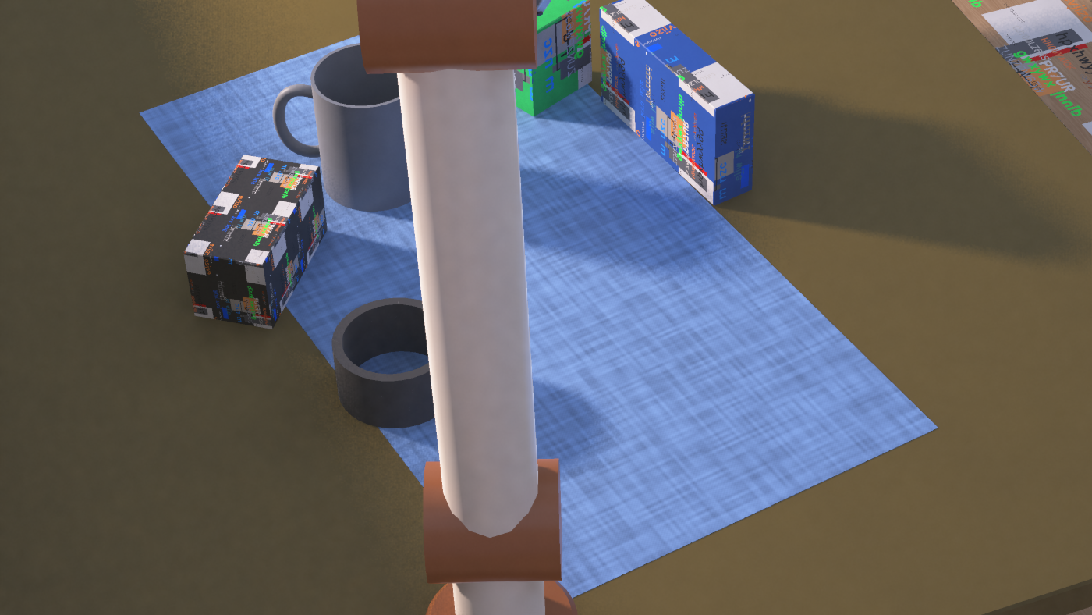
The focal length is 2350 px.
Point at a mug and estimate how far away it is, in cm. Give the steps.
Location: (353, 132)
Endpoints: (330, 52), (347, 206)
Apparent span = sqrt((347 - 330)^2 + (206 - 52)^2) = 155 px
Physical span: about 12.6 cm
Distance = focal length * physical span / apparent span = 2350 * 12.6 / 155 = 191.0 cm
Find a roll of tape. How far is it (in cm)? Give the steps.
Location: (371, 341)
Endpoints: (374, 301), (388, 427)
Apparent span = sqrt((388 - 374)^2 + (427 - 301)^2) = 127 px
Physical span: about 9.9 cm
Distance = focal length * physical span / apparent span = 2350 * 9.9 / 127 = 183.2 cm
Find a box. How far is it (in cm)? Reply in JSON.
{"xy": [677, 99], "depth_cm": 189.5}
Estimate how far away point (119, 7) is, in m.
2.154
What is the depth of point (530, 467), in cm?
142.3
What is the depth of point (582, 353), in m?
1.785
